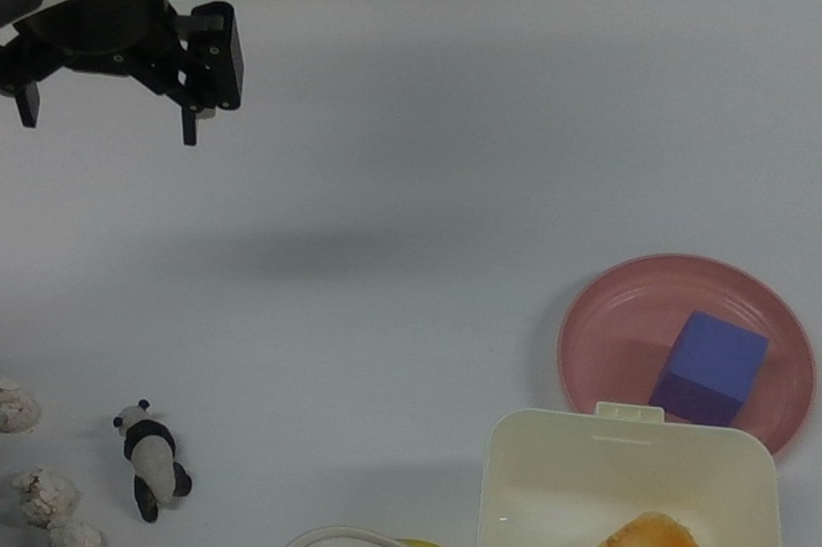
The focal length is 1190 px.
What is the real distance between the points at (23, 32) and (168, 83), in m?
0.078
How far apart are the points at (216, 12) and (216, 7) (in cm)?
0.3
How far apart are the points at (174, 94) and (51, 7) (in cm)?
10.8
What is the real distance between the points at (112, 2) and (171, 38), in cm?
6.5
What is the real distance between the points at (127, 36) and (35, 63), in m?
0.074
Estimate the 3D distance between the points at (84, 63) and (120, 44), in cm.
6.0
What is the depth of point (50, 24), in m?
0.571
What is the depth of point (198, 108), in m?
0.671
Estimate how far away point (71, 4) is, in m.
0.554
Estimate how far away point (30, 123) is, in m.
0.697
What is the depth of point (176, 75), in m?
0.653
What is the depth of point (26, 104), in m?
0.678
